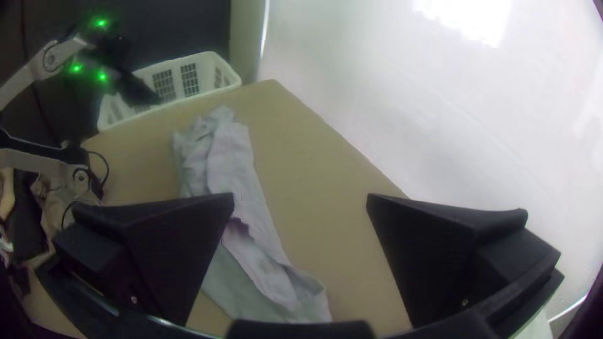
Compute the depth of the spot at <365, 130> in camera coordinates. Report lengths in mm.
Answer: 677
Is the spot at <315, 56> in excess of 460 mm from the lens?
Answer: yes
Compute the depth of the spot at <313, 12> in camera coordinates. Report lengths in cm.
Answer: 68.5
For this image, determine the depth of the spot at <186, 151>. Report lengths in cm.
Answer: 43.0
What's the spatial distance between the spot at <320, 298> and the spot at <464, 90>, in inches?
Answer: 20.5
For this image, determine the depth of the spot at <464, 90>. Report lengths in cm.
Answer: 38.0
